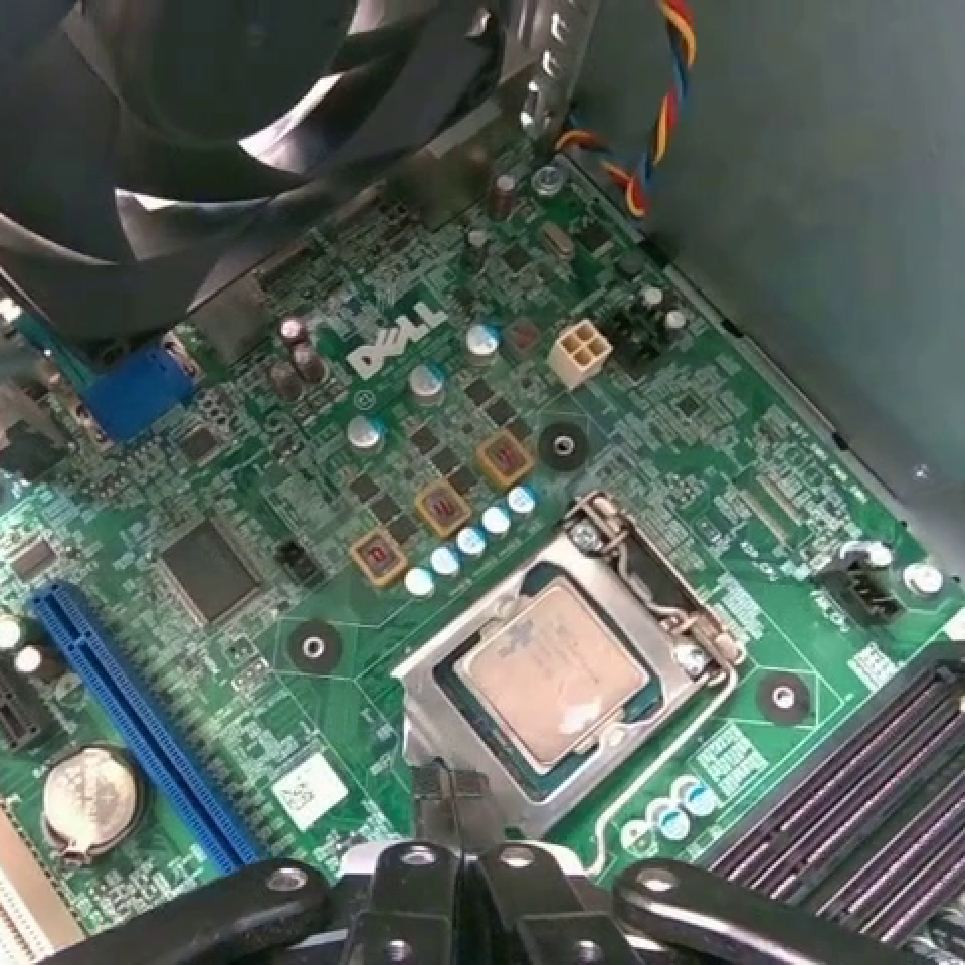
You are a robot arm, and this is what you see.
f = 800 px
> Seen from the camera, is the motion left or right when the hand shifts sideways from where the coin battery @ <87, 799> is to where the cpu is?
Right
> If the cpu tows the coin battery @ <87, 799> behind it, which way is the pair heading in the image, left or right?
Right
